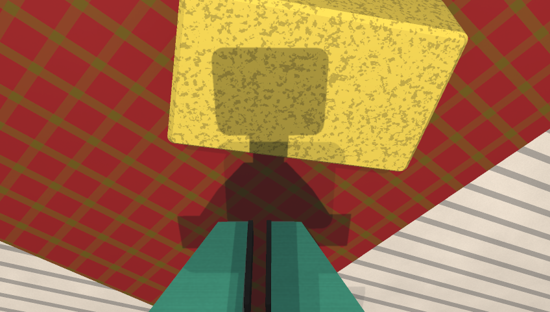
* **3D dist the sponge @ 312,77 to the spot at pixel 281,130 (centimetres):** 2.6
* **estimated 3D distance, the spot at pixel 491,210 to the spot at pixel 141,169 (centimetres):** 19.7
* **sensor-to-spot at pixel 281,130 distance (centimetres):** 20.4
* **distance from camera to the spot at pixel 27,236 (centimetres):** 29.2
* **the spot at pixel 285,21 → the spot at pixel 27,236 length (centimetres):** 20.6
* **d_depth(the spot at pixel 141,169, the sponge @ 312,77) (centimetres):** 7.5
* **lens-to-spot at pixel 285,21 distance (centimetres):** 17.5
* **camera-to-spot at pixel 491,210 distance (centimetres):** 29.6
